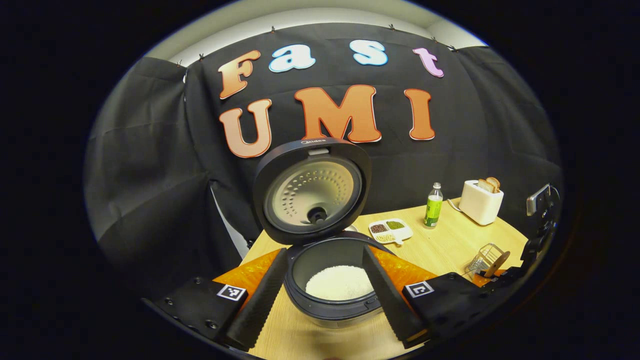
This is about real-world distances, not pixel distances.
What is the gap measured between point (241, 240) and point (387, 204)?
41.84 inches

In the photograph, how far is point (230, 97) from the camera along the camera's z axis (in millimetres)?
638

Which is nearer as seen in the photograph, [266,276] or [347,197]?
[266,276]

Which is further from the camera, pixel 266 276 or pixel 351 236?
pixel 351 236

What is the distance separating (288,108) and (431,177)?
0.79 m

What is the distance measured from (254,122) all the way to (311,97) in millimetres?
302

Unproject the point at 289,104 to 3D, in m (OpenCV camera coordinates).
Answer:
(-0.133, -0.397, 0.627)

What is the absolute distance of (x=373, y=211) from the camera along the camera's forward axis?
2.555 feet

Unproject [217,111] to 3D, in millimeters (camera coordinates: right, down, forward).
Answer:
(-570, -448, 675)

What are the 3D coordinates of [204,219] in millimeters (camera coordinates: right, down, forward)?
(-689, 250, 757)

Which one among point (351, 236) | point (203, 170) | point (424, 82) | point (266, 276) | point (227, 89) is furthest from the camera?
point (203, 170)

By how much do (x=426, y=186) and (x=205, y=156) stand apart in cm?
125.6

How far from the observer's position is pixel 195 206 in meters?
0.69

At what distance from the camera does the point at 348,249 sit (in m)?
0.36

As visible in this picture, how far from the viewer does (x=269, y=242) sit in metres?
0.63

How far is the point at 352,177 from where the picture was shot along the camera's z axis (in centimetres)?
30.5

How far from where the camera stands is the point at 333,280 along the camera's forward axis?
1.052ft

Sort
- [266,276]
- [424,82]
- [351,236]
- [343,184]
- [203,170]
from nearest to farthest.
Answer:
[266,276]
[343,184]
[351,236]
[424,82]
[203,170]

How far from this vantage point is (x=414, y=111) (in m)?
0.58

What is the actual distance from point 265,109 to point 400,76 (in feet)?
2.22

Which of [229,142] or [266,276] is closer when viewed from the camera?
[266,276]

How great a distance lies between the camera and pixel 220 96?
63.7 centimetres

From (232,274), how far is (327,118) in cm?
67.3
